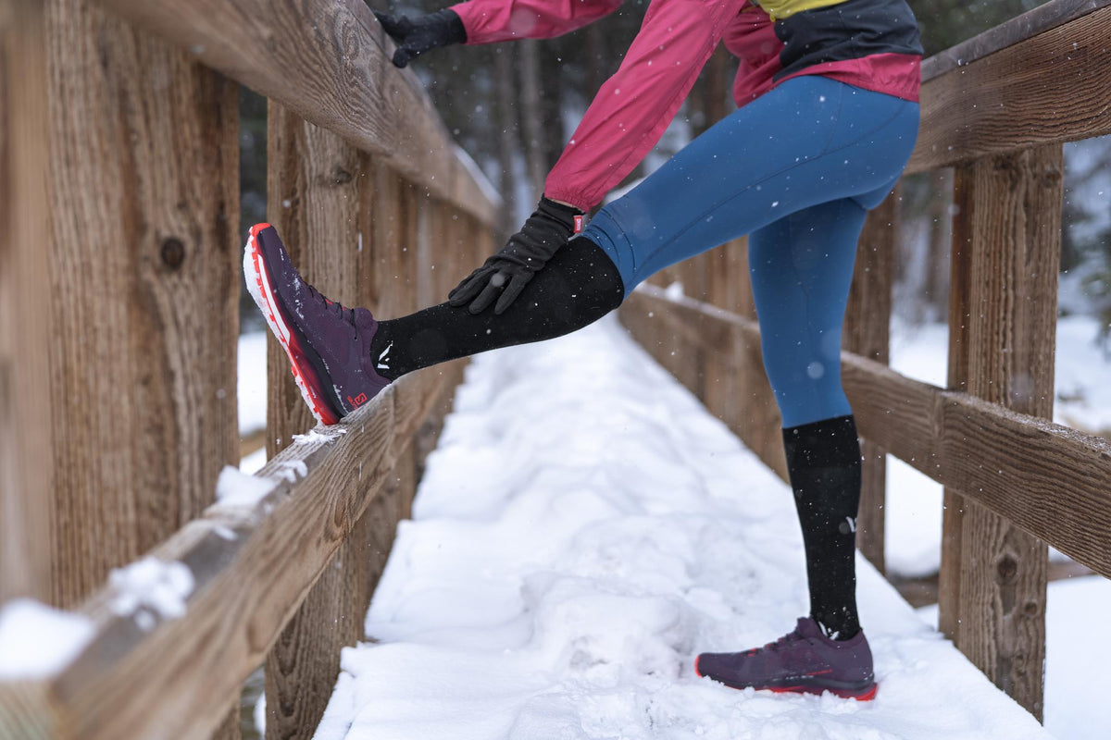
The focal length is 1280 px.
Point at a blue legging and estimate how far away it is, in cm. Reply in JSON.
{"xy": [783, 213], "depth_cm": 191.5}
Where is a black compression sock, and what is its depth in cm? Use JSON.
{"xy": [521, 323], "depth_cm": 180.1}
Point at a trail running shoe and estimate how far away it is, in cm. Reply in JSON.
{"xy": [312, 332], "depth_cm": 174.9}
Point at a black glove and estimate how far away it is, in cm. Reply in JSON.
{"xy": [518, 259], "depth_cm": 179.5}
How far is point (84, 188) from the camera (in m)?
1.275
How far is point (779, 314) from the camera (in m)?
2.165
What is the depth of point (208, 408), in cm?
140.8
